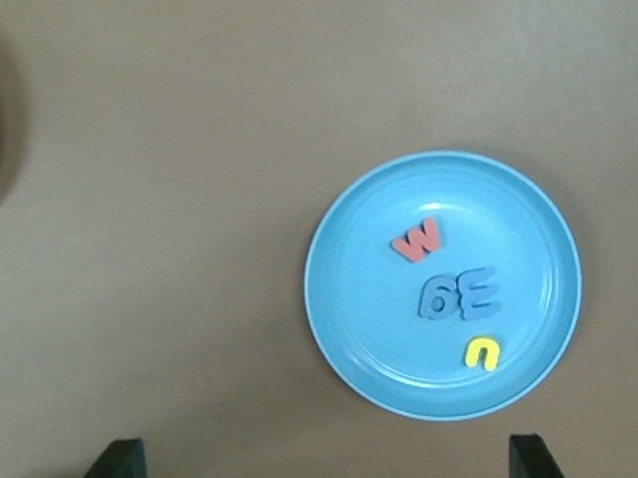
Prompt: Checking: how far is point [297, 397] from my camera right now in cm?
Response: Roughly 49.0 centimetres.

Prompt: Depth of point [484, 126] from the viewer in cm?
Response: Point [484, 126] sits about 44.4 centimetres away.

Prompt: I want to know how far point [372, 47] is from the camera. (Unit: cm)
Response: Looks like 44.6 centimetres.

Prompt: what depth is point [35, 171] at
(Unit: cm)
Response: The camera is 49.2 centimetres from point [35, 171].

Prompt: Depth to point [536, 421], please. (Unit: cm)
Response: 46.9 centimetres, roughly.

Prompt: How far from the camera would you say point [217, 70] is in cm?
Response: The depth is 46.3 centimetres.

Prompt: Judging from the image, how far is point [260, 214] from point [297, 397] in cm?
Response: ~14.7 centimetres

